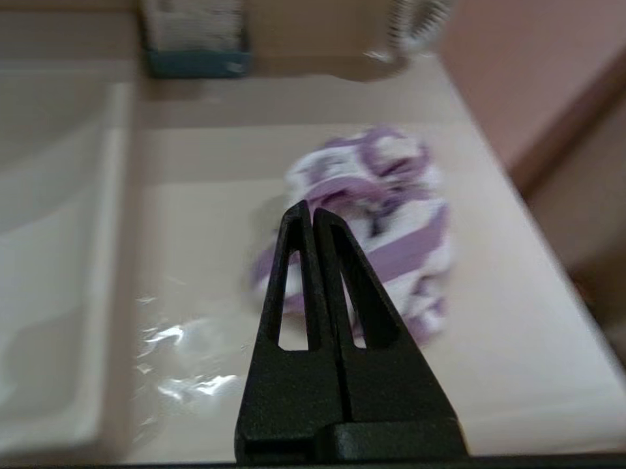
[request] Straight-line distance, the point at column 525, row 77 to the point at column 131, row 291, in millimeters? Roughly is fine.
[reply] About 612 millimetres apart.
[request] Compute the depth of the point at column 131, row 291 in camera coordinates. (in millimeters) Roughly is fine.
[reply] Roughly 306 millimetres from the viewpoint.
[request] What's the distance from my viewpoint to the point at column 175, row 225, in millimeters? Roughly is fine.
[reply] Around 358 millimetres.
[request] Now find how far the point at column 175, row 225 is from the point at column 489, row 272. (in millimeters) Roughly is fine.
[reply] roughly 271 millimetres
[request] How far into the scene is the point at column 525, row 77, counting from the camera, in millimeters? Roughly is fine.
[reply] Looks like 629 millimetres.
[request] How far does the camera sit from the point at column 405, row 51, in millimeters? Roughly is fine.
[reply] The point at column 405, row 51 sits about 502 millimetres away.
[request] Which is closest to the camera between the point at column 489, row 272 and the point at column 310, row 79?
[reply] It's the point at column 489, row 272.
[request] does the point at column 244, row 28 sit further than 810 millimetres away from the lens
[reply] nope
